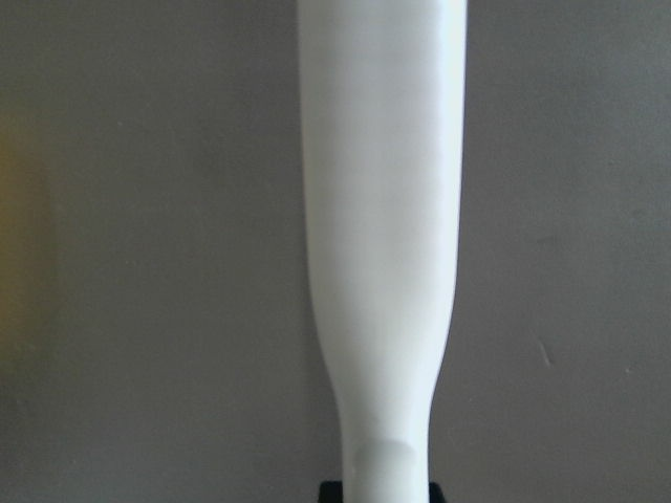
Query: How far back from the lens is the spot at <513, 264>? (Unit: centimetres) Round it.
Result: I'd estimate 28 centimetres.
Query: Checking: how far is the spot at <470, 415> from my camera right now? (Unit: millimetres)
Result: It's about 295 millimetres away.
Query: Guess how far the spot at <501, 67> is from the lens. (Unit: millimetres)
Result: Its depth is about 257 millimetres.
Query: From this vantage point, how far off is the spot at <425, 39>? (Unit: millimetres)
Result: About 108 millimetres from the camera.
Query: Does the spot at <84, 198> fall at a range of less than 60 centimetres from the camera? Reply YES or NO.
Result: YES
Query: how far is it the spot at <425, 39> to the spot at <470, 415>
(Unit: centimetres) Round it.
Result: Roughly 25 centimetres in a straight line.
